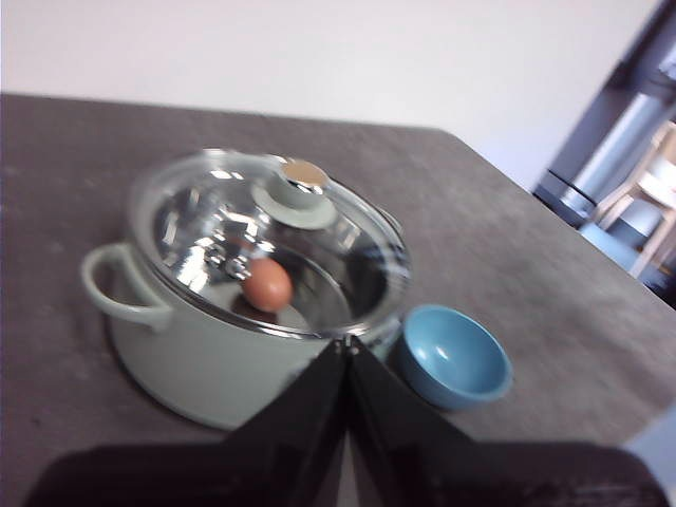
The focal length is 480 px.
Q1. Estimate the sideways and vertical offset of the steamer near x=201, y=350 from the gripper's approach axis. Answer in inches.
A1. To line the gripper up with the steamer near x=201, y=350 in its own frame, it should move 3.9 inches to the left and 4.1 inches down.

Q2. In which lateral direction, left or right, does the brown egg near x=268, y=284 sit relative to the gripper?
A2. Looks like left.

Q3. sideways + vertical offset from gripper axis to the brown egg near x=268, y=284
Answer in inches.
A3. It's 2.8 inches to the left and 4.2 inches down in the gripper's frame.

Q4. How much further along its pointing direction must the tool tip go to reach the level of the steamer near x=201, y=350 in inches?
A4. Something like 6.6 inches.

